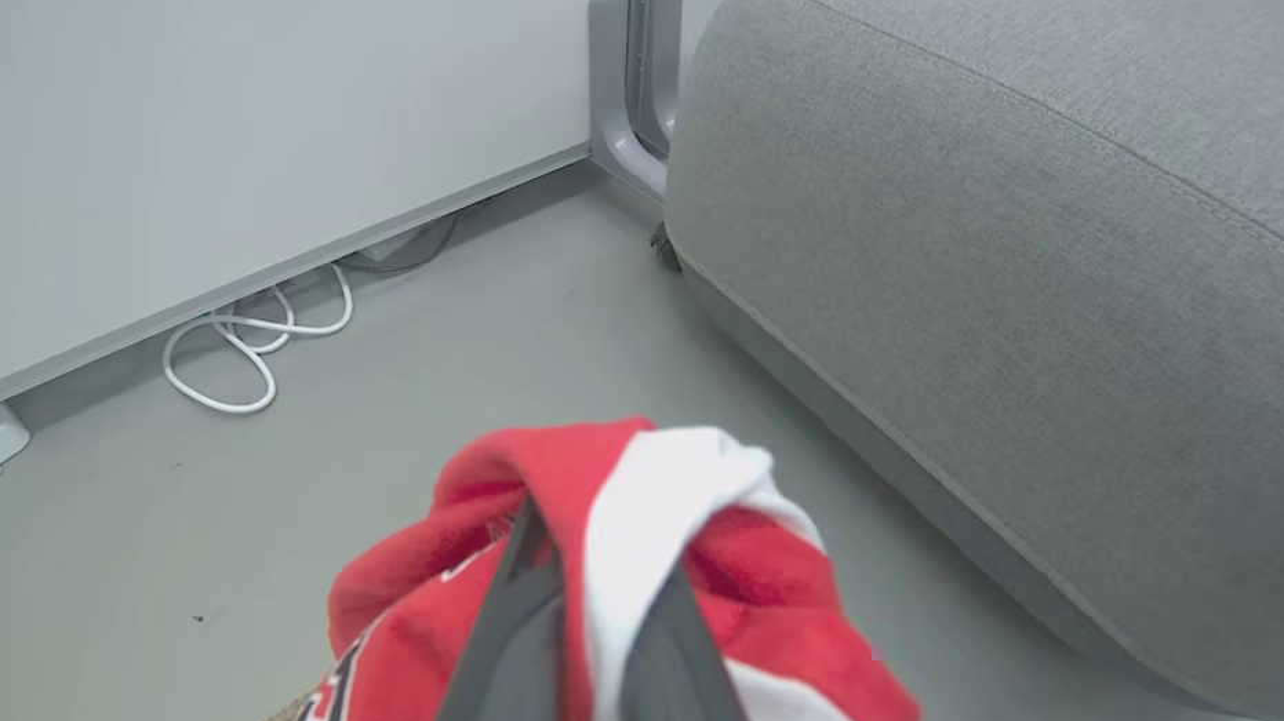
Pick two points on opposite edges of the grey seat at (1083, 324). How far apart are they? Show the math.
Real span ≈ 36.3 cm
Endpoints: (1065, 637), (1103, 3)
Span in the image = √((1103 - 1065)² + (637 - 3)²) = 635 px
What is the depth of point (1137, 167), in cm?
29.3
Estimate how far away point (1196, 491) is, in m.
0.30
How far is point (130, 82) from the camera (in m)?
0.48
